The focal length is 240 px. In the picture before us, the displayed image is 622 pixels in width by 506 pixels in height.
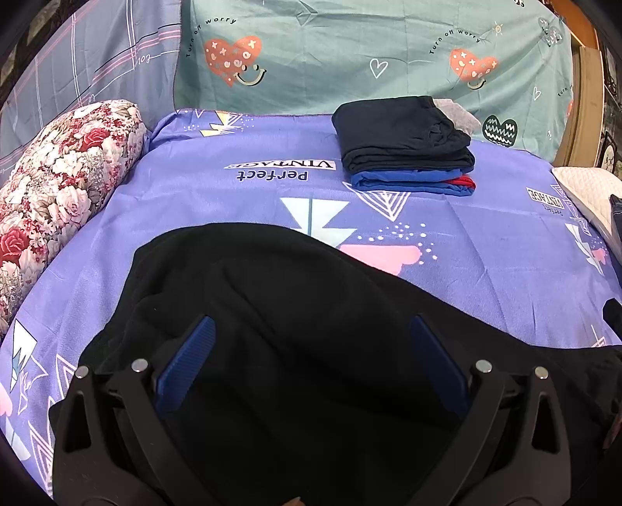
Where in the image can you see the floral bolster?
(58,187)

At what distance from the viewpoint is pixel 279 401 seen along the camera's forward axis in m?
0.12

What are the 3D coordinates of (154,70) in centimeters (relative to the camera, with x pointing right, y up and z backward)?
(-37.7, 42.7, -36.1)

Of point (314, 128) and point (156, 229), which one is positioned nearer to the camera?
point (156, 229)

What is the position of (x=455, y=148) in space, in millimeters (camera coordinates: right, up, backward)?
(208, 144, -278)

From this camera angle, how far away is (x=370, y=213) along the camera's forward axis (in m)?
0.30

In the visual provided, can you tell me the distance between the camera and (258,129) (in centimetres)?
46.1

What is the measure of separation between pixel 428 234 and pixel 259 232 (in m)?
0.20

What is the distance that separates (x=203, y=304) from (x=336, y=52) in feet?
1.80

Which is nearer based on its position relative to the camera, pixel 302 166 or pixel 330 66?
pixel 302 166

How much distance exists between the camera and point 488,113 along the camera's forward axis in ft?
1.50

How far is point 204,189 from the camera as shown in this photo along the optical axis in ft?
1.04

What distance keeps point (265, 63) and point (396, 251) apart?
496 millimetres

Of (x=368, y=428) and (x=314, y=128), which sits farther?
(x=314, y=128)

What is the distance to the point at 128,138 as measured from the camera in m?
0.36

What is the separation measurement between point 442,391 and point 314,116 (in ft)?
1.83

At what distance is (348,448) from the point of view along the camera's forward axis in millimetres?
94

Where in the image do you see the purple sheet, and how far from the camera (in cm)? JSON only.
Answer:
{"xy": [233, 202], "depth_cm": 30.1}

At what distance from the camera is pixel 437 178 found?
310mm
